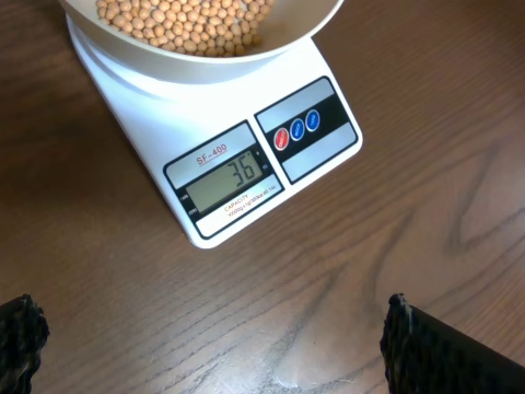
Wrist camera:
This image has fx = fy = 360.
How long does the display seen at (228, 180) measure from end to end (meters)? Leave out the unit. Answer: 0.051
